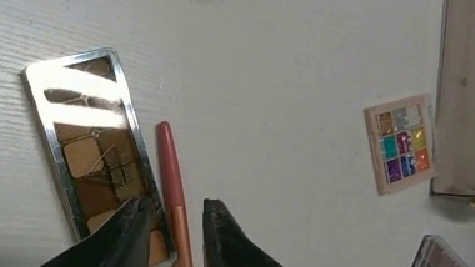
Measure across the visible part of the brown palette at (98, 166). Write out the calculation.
Real size ≈ 5.2 cm
Endpoints: (56, 179), (145, 152)
Size in pixels = √((145 - 56)² + (179 - 152)²) = 93 px
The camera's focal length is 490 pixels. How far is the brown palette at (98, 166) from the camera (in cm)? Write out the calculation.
Distance from the camera = focal length · real size / size in pixels = 490 · 5.2 / 93 = 27.4 cm
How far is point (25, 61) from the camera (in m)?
0.26
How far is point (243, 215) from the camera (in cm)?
32.3
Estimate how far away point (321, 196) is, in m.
0.36
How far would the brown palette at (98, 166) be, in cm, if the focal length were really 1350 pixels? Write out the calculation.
Distance from the camera = focal length · real size / size in pixels = 1350 · 5.2 / 93 = 75.5 cm
